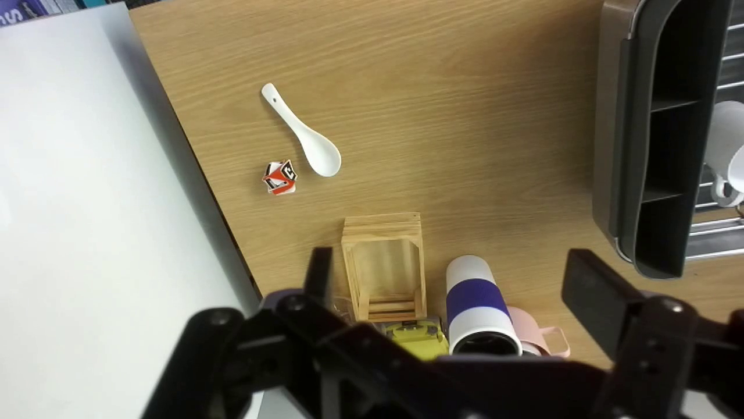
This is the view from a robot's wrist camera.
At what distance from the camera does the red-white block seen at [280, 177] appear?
0.565 metres

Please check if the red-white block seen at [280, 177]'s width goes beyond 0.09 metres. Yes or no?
no

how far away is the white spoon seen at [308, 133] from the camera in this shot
0.547 metres

